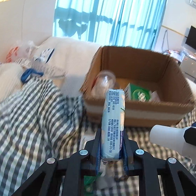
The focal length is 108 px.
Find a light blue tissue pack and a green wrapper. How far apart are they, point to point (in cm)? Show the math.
Light blue tissue pack: pixel (113, 122), depth ≈ 9.6 cm
Green wrapper: pixel (89, 182), depth ≈ 17.5 cm
Offset across the image ≈ 14.9 cm
Depth offset = 17.5 − 9.6 = 7.9 cm
Distance = √(offset across the image² + depth offset²) = √(14.9² + 7.9²) = 16.9 cm
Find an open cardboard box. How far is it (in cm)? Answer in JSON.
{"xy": [137, 110], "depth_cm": 22.2}
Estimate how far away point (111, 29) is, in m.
1.77
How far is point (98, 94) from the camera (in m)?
0.28
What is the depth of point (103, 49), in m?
0.33
